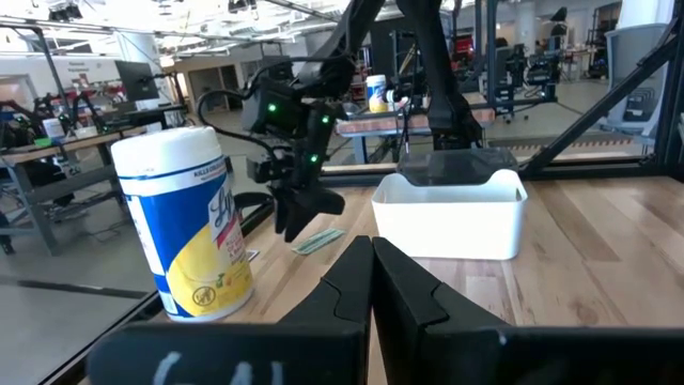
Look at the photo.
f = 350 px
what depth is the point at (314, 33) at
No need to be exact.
451 cm

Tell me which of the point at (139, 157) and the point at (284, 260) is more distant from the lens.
the point at (284, 260)

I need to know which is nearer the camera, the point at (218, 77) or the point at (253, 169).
the point at (253, 169)

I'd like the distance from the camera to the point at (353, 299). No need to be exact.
7 cm

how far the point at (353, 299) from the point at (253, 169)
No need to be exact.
42 cm

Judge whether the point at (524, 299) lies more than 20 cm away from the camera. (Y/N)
Y

